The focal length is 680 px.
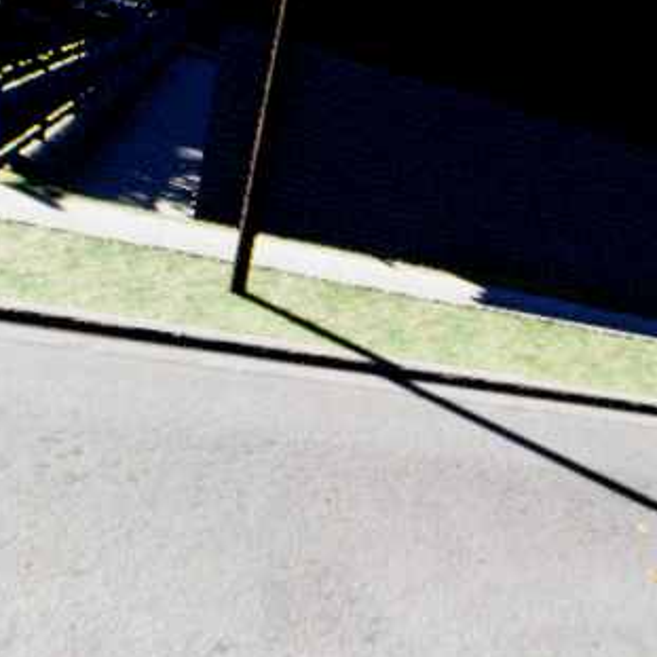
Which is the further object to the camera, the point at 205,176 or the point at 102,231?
the point at 205,176

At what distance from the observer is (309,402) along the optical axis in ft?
19.7

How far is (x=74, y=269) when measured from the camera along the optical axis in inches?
282

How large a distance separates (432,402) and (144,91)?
21043 millimetres

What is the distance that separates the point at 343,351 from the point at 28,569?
3.66 meters

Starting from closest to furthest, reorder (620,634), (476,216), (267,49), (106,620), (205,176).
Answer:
(106,620) → (620,634) → (267,49) → (205,176) → (476,216)

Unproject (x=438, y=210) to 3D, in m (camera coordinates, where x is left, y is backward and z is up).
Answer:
(-2.20, -13.00, 2.28)

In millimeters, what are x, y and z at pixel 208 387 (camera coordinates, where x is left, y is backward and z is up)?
(965, -5872, -508)

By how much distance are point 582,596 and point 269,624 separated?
216 cm

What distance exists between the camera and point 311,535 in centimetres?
443

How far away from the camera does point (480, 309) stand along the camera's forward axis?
9057 mm

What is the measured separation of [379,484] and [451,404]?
174cm

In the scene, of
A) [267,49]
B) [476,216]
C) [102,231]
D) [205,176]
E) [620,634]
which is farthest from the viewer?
[476,216]

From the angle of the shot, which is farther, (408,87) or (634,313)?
(408,87)

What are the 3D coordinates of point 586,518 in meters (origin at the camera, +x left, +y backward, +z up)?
(-2.12, -5.24, -1.56)

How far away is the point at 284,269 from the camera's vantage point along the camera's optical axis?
28.3 ft

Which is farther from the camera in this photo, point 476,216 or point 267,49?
point 476,216

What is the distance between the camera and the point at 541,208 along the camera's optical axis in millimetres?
13208

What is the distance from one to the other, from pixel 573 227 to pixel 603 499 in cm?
909

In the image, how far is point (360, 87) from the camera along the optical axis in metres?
11.9

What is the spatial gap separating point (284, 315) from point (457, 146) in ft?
22.3

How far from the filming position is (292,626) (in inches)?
147

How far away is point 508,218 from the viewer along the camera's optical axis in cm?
1322
